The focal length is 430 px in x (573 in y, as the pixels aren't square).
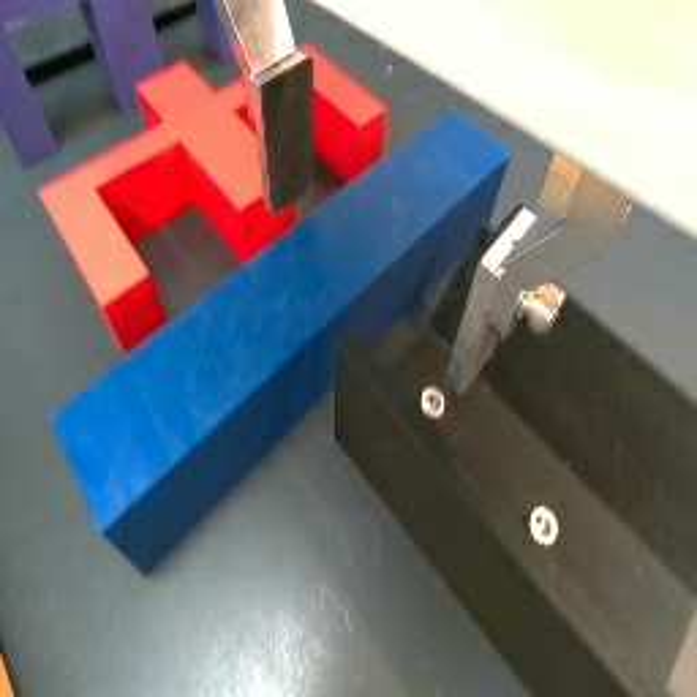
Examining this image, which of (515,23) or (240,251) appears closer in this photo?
(515,23)

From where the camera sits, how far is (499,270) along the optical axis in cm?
11.1

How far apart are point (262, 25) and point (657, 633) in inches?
7.47

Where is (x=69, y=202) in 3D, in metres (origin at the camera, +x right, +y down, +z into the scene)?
(-0.119, -0.049, 0.185)

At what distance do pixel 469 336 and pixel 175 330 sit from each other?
9.8 cm

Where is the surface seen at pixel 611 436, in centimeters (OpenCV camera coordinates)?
(9.8, 2.3, 15.3)

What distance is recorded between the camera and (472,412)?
0.171 m

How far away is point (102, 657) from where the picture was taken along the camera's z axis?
13.5 centimetres

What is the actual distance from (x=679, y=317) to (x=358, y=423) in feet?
0.567

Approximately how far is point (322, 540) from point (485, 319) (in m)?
0.082

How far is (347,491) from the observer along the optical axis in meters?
0.163

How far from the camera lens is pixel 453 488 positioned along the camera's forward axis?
114 millimetres

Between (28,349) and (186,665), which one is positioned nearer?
(186,665)

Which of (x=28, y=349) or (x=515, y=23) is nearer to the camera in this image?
(x=515, y=23)

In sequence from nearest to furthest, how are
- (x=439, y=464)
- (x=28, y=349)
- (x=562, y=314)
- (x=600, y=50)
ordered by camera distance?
(x=600, y=50) → (x=439, y=464) → (x=562, y=314) → (x=28, y=349)

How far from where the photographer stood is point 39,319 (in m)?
0.194

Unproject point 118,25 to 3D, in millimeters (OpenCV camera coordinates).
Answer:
(-126, -138, 239)

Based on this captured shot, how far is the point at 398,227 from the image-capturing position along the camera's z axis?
0.174m

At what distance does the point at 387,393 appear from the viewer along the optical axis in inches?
4.94

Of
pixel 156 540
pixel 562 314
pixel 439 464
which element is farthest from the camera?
pixel 562 314

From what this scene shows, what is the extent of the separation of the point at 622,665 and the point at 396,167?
0.154 m

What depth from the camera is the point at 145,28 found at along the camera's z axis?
0.249 m
